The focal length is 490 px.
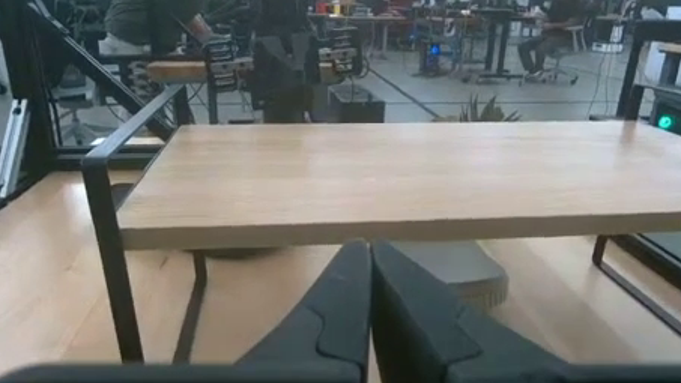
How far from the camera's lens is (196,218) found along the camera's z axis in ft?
0.746

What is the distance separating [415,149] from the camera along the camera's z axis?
1.105ft

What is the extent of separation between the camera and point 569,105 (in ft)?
13.815

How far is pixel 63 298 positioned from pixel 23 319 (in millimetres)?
35

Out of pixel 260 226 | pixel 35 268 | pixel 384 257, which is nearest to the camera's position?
pixel 384 257

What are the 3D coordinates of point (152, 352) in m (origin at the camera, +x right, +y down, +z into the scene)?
(-0.137, 0.117, 0.352)

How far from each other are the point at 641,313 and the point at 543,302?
3.08 inches

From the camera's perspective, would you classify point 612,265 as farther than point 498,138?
Yes

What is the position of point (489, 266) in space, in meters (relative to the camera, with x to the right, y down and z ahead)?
(0.124, 0.062, 0.410)

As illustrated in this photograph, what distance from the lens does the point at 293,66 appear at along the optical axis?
0.526m

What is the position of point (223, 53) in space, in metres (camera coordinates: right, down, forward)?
(-0.133, -0.157, 0.548)

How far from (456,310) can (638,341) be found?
15.38 inches

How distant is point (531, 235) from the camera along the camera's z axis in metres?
0.244

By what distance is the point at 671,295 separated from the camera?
0.445 meters

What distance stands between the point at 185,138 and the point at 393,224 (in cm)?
18.9

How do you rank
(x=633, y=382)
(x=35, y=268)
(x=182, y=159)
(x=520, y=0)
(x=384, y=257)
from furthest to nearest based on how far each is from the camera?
(x=520, y=0), (x=35, y=268), (x=182, y=159), (x=384, y=257), (x=633, y=382)

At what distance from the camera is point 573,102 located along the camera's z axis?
4218mm

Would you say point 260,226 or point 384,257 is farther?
point 260,226

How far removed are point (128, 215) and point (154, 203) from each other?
1.6cm

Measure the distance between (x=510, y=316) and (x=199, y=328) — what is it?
0.254 m

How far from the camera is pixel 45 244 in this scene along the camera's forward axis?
504 millimetres

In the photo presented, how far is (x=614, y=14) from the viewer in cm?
375.0

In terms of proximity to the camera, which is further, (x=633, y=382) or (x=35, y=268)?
(x=35, y=268)
